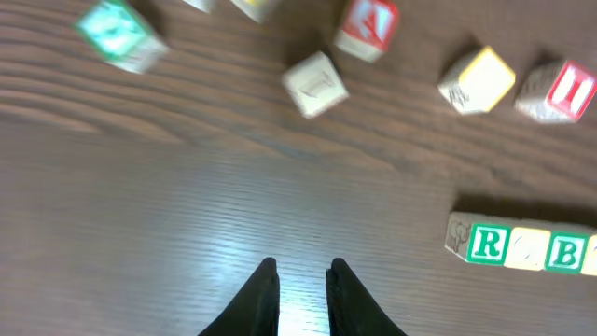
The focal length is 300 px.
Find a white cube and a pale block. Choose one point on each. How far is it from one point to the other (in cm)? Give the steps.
White cube: at (558, 90), depth ≈ 20.5 cm
Pale block: at (312, 80), depth ≈ 19.4 cm
Offset in the image plane ≈ 16.9 cm
Depth offset = 20.5 - 19.4 = 1.1 cm
Total distance = sqrt(offset in the image plane^2 + depth offset^2) = sqrt(16.9^2 + 1.1^2) = 16.9 cm
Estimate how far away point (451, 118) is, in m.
0.234
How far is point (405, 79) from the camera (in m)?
0.228
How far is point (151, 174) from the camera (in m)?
0.224
